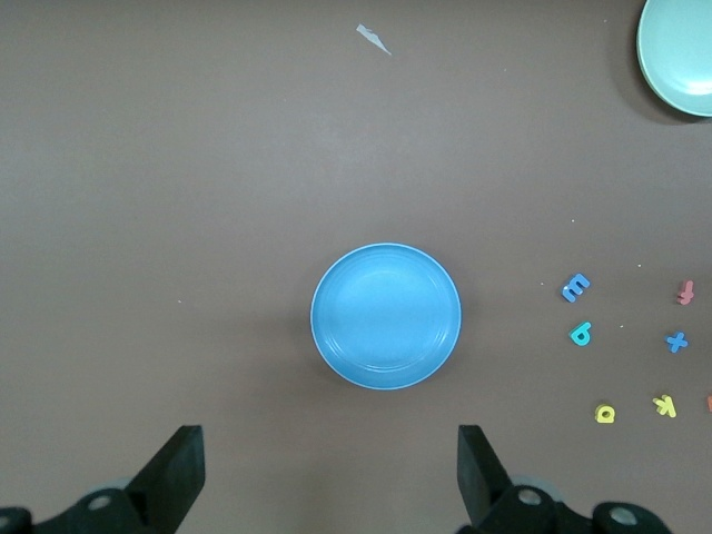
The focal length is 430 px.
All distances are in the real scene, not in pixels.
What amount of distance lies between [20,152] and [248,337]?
0.383 metres

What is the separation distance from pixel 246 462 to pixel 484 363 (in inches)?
14.47

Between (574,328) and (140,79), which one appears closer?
(140,79)

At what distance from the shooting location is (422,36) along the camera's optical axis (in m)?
0.544

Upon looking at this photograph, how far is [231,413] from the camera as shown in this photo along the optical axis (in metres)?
0.607

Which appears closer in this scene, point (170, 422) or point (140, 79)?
point (140, 79)

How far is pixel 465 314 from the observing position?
59.1cm

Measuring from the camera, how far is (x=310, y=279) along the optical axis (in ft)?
1.915

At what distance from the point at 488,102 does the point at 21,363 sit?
0.728m

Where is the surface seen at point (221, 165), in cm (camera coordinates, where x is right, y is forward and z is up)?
(-18.0, 56.3, 14.0)

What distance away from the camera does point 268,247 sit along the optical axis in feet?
1.895

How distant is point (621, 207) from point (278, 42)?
1.635ft

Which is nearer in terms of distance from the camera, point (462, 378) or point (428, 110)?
point (428, 110)

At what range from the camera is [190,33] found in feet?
1.778

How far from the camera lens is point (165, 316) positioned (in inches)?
23.19

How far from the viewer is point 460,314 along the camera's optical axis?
1.846 ft

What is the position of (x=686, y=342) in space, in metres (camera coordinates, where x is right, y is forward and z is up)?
(0.456, 0.594, -0.098)

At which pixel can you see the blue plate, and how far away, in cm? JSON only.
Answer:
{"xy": [386, 317], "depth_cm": 58.4}
